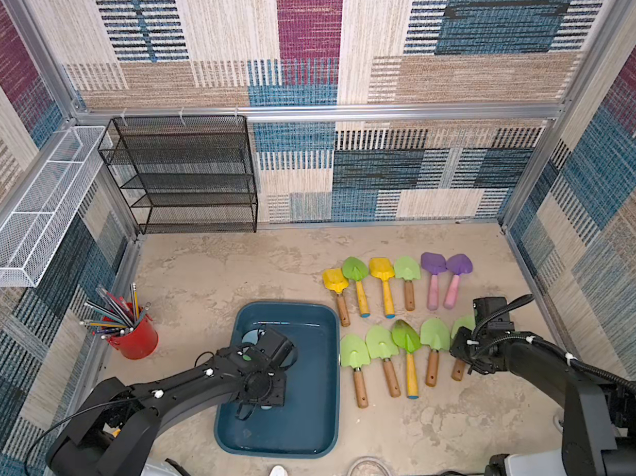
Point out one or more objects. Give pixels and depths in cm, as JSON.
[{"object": "yellow shovel wooden handle", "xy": [335, 279], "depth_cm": 107.2}, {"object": "bright green shovel yellow handle", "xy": [404, 335], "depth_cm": 96.2}, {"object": "purple shovel long pink handle", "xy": [434, 264], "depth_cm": 111.2}, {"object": "black wire shelf rack", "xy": [181, 174], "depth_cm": 111.3}, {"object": "red pencil cup", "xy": [139, 344], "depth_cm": 95.4}, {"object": "white wire mesh basket", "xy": [23, 247], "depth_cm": 72.6}]
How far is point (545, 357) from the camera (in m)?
0.58
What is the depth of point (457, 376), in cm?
90.1
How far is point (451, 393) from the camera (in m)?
0.89
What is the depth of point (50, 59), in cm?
83.9
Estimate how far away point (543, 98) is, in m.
0.96
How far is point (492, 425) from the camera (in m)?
0.85
